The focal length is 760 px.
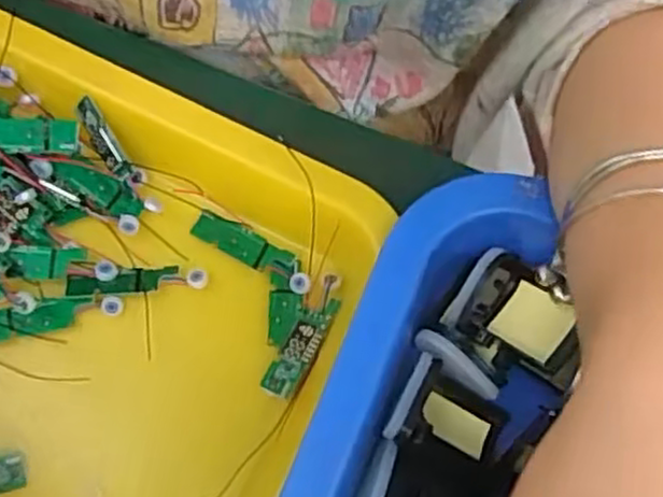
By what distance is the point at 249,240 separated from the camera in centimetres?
29.5

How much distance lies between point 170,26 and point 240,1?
31 millimetres

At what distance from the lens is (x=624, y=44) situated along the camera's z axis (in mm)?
281

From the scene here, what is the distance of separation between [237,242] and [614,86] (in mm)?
151

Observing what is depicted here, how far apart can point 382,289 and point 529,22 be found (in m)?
0.118

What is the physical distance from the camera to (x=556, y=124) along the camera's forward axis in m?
0.289

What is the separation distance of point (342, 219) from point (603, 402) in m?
0.117

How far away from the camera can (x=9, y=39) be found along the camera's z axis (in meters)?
0.284

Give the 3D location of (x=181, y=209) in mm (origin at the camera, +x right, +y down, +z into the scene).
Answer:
(-60, -16, 303)

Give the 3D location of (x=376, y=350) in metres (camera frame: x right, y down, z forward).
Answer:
(0.015, 0.034, 0.257)

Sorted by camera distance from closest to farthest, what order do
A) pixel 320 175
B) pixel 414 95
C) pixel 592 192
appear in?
pixel 592 192
pixel 320 175
pixel 414 95

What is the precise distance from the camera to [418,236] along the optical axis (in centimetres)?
27.0

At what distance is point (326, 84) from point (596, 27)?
0.117 m

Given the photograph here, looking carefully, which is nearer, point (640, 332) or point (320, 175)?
point (640, 332)

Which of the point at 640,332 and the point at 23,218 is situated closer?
the point at 640,332

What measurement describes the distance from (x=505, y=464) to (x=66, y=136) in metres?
0.202

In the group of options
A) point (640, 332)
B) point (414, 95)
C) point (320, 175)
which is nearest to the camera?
point (640, 332)

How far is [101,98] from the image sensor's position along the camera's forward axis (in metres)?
0.289

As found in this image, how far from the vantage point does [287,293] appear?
0.953ft

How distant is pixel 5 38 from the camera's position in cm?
28.3

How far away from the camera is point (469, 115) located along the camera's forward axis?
1.132 ft

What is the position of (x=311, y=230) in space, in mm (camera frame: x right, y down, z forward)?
(-8, -7, 285)
